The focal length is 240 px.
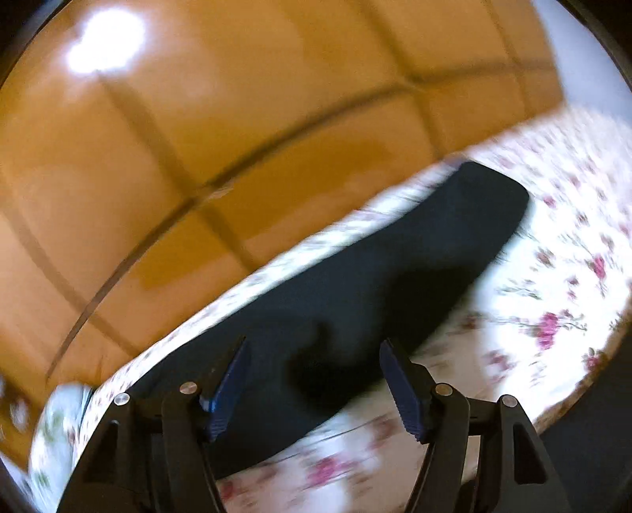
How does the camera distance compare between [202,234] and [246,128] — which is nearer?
[246,128]

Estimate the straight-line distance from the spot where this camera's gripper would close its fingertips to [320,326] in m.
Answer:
0.124

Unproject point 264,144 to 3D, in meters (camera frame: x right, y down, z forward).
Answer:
(-0.080, -0.203, 0.338)

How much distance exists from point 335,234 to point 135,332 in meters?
0.533

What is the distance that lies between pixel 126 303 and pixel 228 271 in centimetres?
27.7

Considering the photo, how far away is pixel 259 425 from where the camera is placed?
7.74 inches

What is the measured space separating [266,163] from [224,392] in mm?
358

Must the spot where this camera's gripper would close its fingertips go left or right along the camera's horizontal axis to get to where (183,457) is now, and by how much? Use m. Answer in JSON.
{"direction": "left", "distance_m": 0.035}

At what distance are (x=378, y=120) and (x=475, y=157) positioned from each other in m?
0.201

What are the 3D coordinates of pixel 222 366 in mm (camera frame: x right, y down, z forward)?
(-37, 38, 88)

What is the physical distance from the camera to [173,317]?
472 millimetres

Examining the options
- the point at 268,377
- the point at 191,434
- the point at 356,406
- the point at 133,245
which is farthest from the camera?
the point at 133,245

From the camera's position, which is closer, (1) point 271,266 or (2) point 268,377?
(2) point 268,377

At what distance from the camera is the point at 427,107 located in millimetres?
336

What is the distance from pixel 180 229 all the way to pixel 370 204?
13.50 inches

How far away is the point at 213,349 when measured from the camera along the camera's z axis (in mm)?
295

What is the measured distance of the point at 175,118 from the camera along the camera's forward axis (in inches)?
10.92

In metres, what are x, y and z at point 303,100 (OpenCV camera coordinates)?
(-0.018, -0.271, 0.309)

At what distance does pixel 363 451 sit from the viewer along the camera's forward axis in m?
0.145

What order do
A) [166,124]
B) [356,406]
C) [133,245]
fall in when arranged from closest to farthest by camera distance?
[356,406]
[166,124]
[133,245]

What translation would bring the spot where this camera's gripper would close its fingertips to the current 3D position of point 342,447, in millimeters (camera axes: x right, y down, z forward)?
(20, 99, 23)

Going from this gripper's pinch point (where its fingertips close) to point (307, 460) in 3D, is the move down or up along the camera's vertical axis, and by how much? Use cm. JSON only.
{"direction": "down", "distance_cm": 11.8}

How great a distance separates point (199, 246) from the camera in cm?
40.9

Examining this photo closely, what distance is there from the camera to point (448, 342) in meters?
0.176

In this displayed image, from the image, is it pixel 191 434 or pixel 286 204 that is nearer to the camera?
pixel 191 434

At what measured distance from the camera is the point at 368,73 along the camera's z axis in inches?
11.56

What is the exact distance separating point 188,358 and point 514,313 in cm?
39.9
